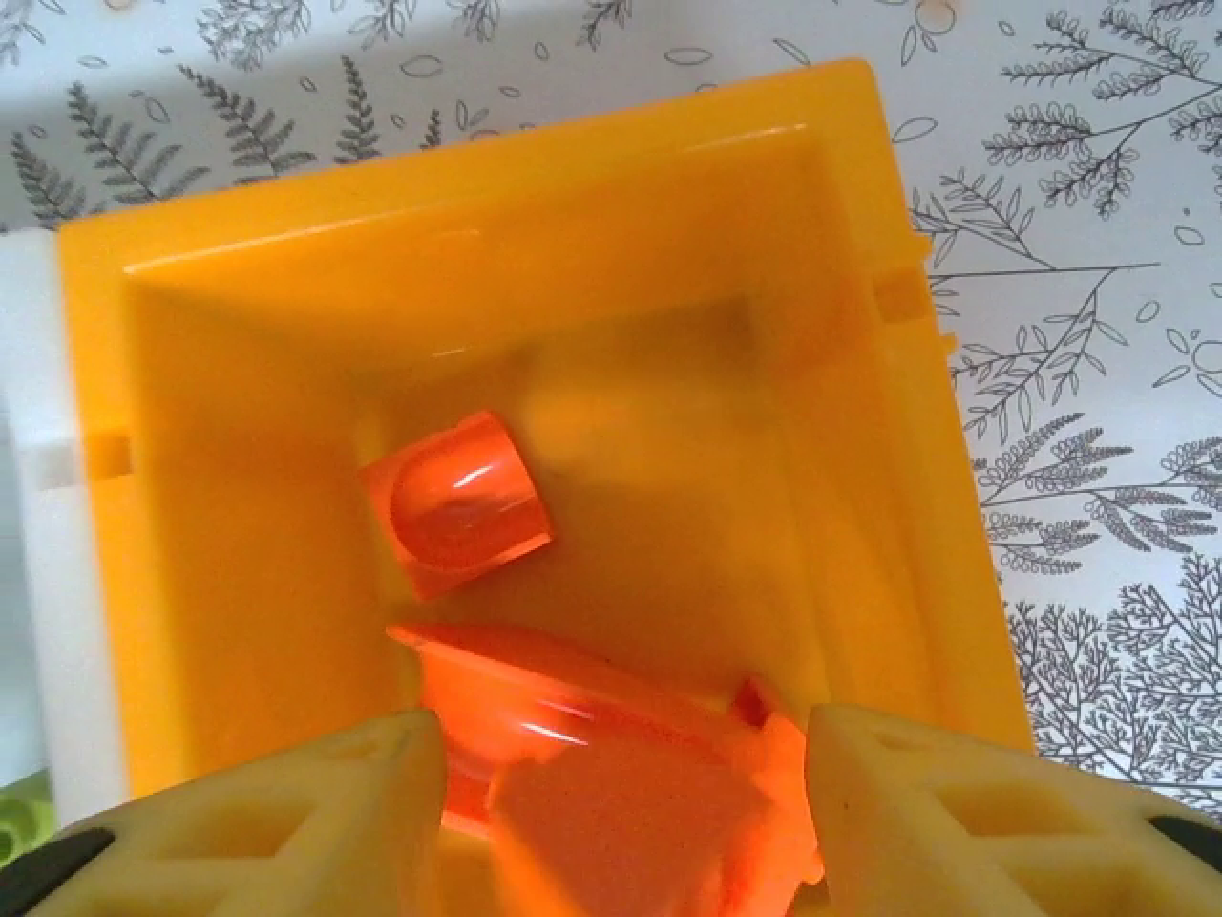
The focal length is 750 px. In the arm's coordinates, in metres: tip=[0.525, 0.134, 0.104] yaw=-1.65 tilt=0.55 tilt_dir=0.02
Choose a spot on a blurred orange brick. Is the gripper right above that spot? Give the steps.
Blurred orange brick: at (631, 803)
Spot straight below the gripper: (636, 683)
Offset right in the image ≈ -0.001 m
Offset up in the image ≈ -0.015 m
Image right, in the arm's axes = (cos(yaw), sin(yaw)) = (cos(-1.65), sin(-1.65)) = (-0.079, -0.997)
Image up, in the arm's axes = (-sin(yaw), cos(yaw)) = (0.997, -0.079)
Move = offset right × image right + offset up × image up = -0.001 × (-0.079, -0.997) + (-0.015) × (0.997, -0.079) = (-0.015, 0.002) m
New position = tip + move = (0.525, 0.134) + (-0.015, 0.002) = (0.510, 0.136) m
Length of the move = √((-0.015)² + 0.002²) = 0.015 m
Lined up (within 0.02 m)? 0.015 < 0.02, so yes
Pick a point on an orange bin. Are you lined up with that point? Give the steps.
Orange bin: at (191, 480)
Spot straight below the gripper: (636, 683)
Offset right in the image ≈ -0.065 m
Offset up in the image ≈ 0.035 m
Image right, in the arm's axes = (cos(yaw), sin(yaw)) = (cos(-1.65), sin(-1.65)) = (-0.079, -0.997)
Image up, in the arm's axes = (-sin(yaw), cos(yaw)) = (0.997, -0.079)
Move = offset right × image right + offset up × image up = -0.065 × (-0.079, -0.997) + 0.035 × (0.997, -0.079) = (0.040, 0.062) m
New position = tip + move = (0.525, 0.134) + (0.040, 0.062) = (0.565, 0.196) m
Length of the move = √(0.040² + 0.062²) = 0.074 m
Lined up (within 0.02 m)? 0.074 ≥ 0.02, so no
